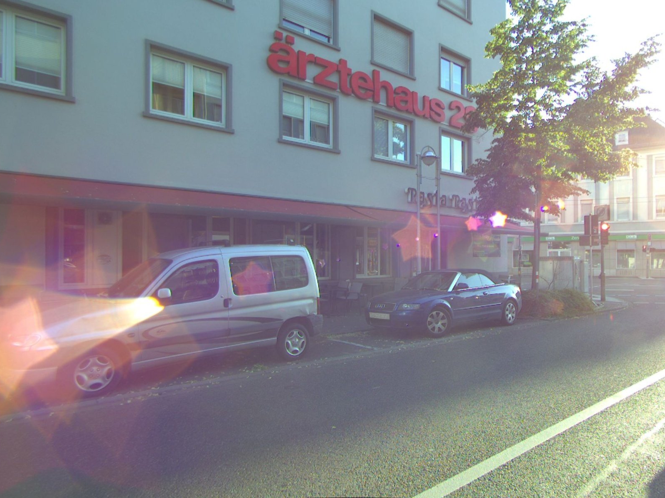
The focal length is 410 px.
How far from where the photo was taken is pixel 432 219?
12917 mm

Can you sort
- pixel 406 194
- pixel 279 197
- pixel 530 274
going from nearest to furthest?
pixel 279 197, pixel 530 274, pixel 406 194

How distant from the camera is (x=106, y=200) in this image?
7.32m

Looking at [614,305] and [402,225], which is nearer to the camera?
[402,225]

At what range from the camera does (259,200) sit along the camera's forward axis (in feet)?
33.4

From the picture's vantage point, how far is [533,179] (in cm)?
1352

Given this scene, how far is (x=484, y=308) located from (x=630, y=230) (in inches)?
1404

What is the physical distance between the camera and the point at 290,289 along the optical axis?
646 cm

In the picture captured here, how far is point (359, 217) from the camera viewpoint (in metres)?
10.6

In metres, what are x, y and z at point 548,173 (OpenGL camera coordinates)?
(6.68, 2.25, -12.29)

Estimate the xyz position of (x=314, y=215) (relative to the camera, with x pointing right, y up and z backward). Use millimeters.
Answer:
(-412, 779, -9820)

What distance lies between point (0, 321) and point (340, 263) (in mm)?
7895

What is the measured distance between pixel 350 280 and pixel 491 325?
13.4 feet

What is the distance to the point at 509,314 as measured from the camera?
32.4 feet

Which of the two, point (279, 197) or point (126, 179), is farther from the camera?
point (279, 197)

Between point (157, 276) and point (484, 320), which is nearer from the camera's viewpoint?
point (157, 276)

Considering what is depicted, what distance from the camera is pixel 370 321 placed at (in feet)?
27.8

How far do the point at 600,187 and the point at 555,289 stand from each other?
31.9 m

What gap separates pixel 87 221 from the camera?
900 cm

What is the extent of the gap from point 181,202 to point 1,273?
11.7 feet

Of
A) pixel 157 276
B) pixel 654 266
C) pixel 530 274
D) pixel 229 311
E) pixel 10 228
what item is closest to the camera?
pixel 157 276

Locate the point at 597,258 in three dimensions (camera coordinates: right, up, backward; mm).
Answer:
(24939, -843, -37061)

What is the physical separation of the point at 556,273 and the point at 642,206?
29826 mm
